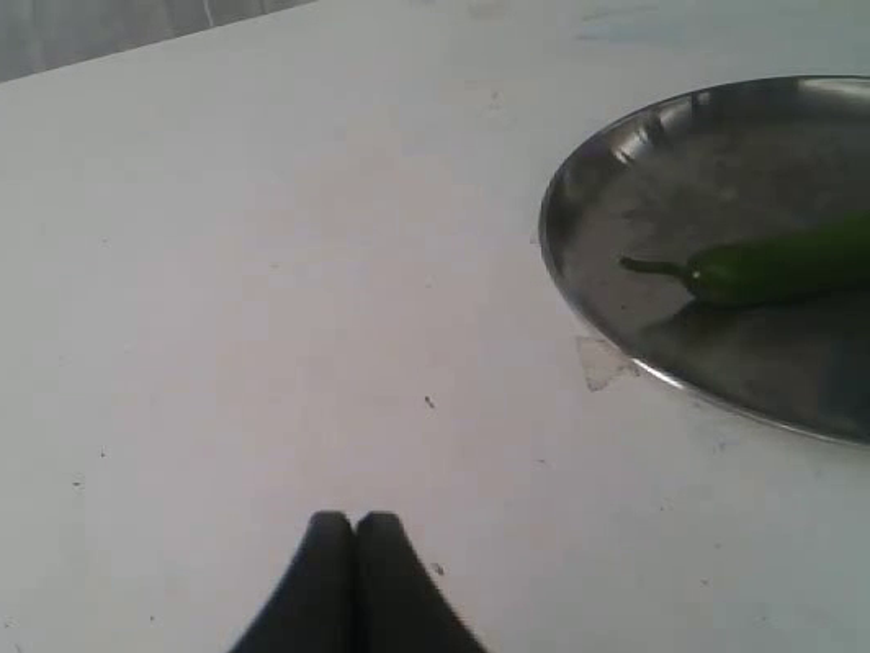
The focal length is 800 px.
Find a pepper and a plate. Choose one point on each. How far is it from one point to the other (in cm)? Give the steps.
Pepper: at (787, 261), depth: about 30.6 cm
Plate: at (739, 360), depth: about 29.9 cm
Offset in the image plane: about 4.3 cm
Depth offset = 30.6 - 29.9 = 0.7 cm
Distance = sqrt(offset in the image plane^2 + depth offset^2) = sqrt(4.3^2 + 0.7^2) = 4.4 cm
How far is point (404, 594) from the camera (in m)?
0.09
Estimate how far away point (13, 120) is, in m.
0.60
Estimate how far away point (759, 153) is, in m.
0.39
